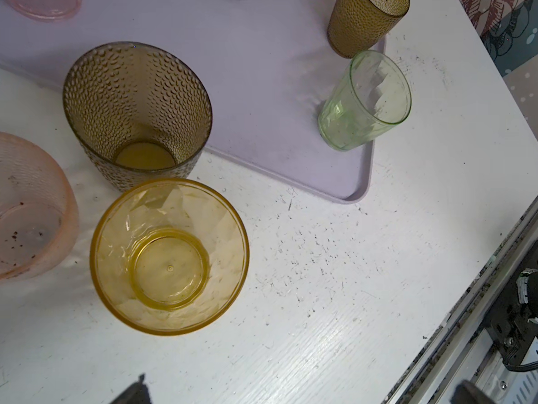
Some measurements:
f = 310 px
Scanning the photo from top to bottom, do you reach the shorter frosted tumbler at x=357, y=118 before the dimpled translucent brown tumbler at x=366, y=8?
No
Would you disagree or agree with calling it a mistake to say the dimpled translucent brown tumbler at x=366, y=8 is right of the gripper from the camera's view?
Disagree
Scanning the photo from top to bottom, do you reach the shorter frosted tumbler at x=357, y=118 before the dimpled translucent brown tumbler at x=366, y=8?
No
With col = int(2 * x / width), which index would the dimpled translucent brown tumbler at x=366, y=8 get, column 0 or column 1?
Column 1
